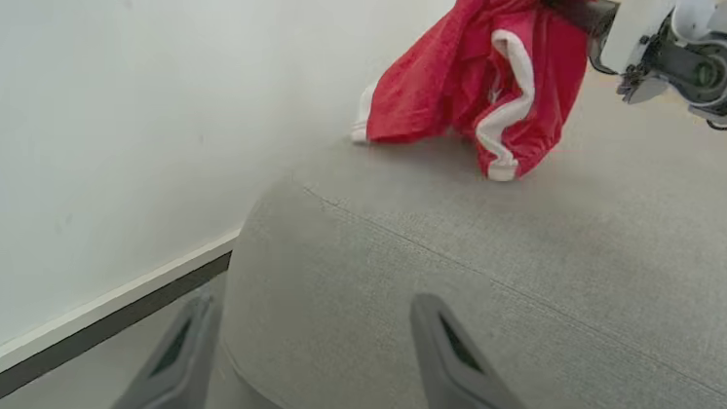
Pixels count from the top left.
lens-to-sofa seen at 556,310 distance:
34.0 centimeters
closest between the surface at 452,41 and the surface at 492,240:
the surface at 492,240
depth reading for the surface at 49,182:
45.5 centimeters
